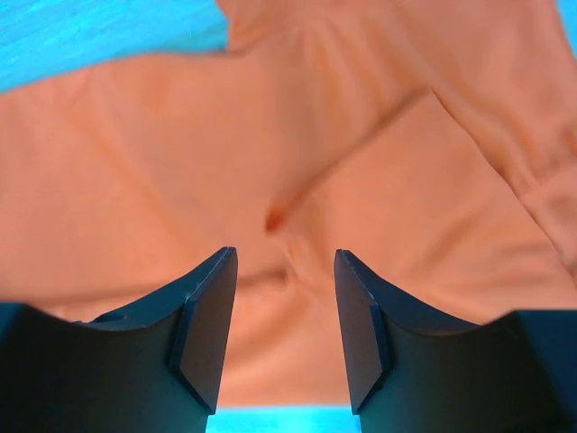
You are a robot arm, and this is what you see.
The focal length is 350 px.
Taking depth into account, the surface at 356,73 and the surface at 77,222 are 26.4 cm apart.
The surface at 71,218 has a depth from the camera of 31.0 cm.
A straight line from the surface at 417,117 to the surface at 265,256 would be 14.7 cm long.
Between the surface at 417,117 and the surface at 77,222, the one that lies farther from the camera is the surface at 77,222.
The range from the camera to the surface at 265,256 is 27.6 cm.
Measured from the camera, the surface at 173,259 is 29.7 cm away.
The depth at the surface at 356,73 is 22.5 cm.
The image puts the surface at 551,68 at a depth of 20.1 cm.
